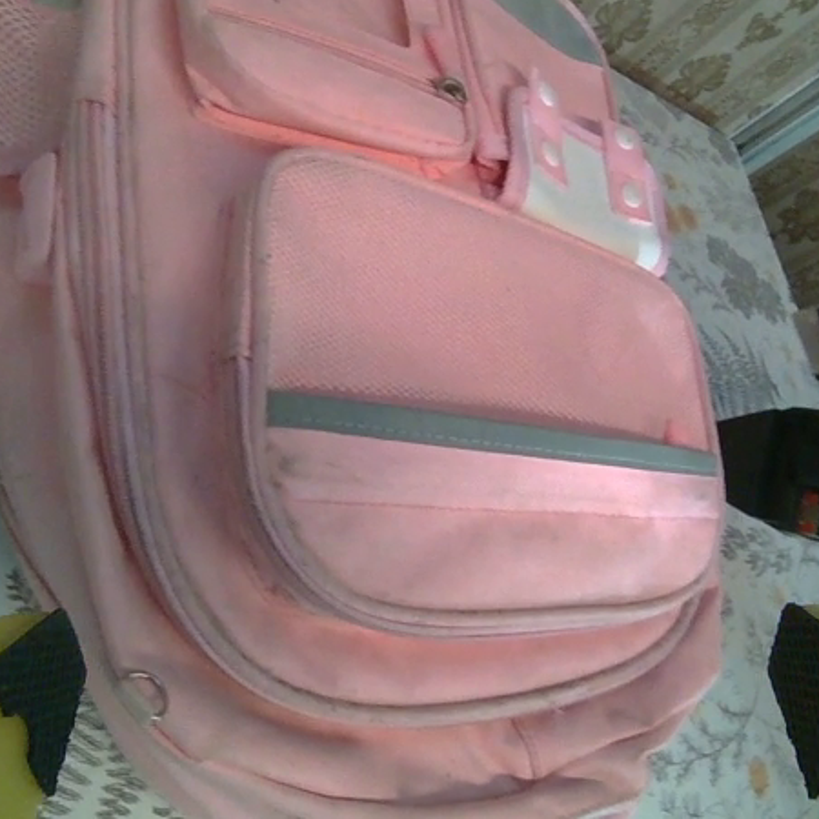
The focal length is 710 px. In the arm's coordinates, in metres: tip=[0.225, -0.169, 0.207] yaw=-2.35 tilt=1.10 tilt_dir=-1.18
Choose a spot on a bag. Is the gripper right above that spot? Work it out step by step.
Bag: at (346, 417)
Going straight down, the gripper lands at: (143, 707)
Offset right in the picture ≈ 0.029 m
Offset up in the picture ≈ 0.071 m
Picture right, in the arm's axes = (cos(yaw), sin(yaw)) = (cos(-2.35), sin(-2.35)) = (-0.703, -0.711)
Picture up, in the arm's axes = (-sin(yaw), cos(yaw)) = (0.711, -0.703)
Move = offset right × picture right + offset up × picture up = 0.029 × (-0.703, -0.711) + 0.071 × (0.711, -0.703) = (0.030, -0.071) m
New position = tip + move = (0.225, -0.169) + (0.030, -0.071) = (0.255, -0.240) m
Length of the move = √(0.030² + (-0.071)²) = 0.077 m
Lined up (within 0.02 m)? 0.077 ≥ 0.02, so no
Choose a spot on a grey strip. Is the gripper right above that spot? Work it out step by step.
Grey strip: at (290, 410)
Going straight down, the gripper lands at: (143, 707)
Offset right in the picture ≈ 0.014 m
Offset up in the picture ≈ 0.070 m
Picture right, in the arm's axes = (cos(yaw), sin(yaw)) = (cos(-2.35), sin(-2.35)) = (-0.703, -0.711)
Picture up, in the arm's axes = (-sin(yaw), cos(yaw)) = (0.711, -0.703)
Move = offset right × picture right + offset up × picture up = 0.014 × (-0.703, -0.711) + 0.070 × (0.711, -0.703) = (0.040, -0.059) m
New position = tip + move = (0.225, -0.169) + (0.040, -0.059) = (0.265, -0.228) m
Length of the move = √(0.040² + (-0.059)²) = 0.071 m
Lined up (within 0.02 m)? 0.071 ≥ 0.02, so no
